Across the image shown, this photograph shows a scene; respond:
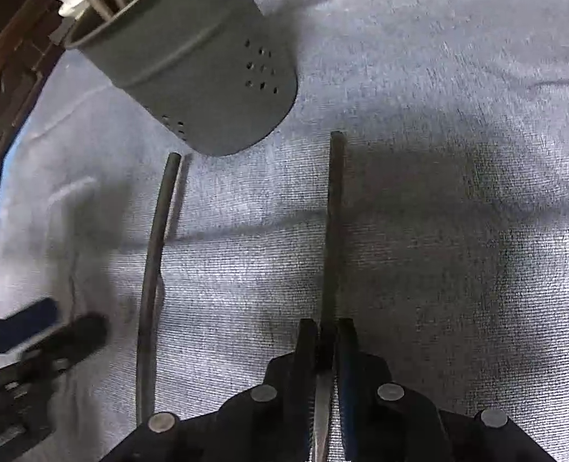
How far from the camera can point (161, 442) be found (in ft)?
0.192

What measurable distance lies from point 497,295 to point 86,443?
0.250 metres

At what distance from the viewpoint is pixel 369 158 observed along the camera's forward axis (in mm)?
140

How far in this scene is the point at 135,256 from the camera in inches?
6.98

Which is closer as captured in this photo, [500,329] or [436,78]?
[500,329]

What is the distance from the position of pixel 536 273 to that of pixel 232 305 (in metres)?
0.128

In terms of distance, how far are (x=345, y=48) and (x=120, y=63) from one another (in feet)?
0.399

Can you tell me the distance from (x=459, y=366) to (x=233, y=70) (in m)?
0.152

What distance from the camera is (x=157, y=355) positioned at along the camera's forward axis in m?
0.153

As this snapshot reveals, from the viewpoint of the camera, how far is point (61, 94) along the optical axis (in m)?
0.331

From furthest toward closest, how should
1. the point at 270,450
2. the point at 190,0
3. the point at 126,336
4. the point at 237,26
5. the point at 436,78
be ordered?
1. the point at 126,336
2. the point at 436,78
3. the point at 237,26
4. the point at 190,0
5. the point at 270,450

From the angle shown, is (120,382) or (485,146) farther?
(120,382)

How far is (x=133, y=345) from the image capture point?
0.161 meters

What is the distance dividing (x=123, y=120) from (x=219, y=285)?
6.78 inches

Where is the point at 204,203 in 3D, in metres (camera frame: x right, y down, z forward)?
(-0.041, -0.014, 0.168)

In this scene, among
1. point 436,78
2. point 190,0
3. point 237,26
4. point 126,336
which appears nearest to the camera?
point 190,0

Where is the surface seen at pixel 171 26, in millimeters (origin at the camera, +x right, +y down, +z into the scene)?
(-44, -76, 102)

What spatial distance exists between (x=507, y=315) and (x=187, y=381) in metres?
0.142

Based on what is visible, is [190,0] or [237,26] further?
[237,26]

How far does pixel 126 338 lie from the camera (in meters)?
0.164

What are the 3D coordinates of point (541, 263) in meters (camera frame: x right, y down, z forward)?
(0.098, 0.012, 0.099)

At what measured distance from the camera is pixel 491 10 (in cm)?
14.0

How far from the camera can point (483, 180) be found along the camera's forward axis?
0.118m
